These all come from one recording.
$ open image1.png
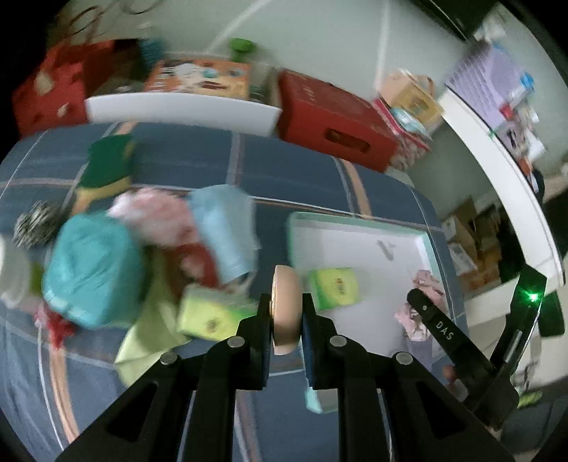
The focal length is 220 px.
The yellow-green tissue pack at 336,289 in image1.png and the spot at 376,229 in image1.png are 14.5 centimetres apart.
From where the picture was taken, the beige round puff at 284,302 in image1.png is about 10.1 centimetres away.
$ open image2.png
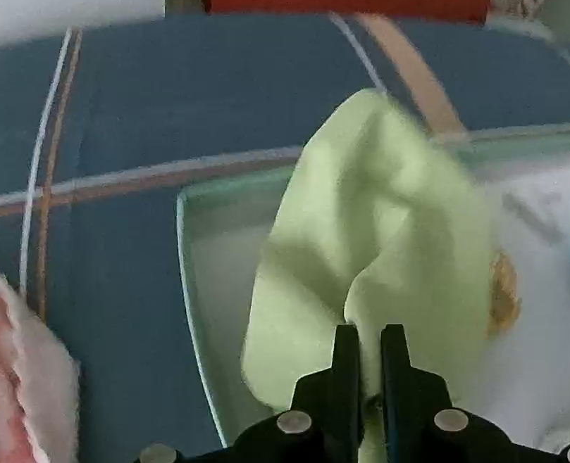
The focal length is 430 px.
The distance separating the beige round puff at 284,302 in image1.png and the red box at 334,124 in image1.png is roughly 47.8 centimetres.
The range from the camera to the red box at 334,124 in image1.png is 44.7 centimetres.
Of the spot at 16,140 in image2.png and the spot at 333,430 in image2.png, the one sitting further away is the spot at 16,140 in image2.png.
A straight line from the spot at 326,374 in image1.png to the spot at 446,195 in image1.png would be 161.7 centimetres long.
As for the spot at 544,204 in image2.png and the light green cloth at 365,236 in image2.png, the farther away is the spot at 544,204 in image2.png.
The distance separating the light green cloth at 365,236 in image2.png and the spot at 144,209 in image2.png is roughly 9.8 centimetres.
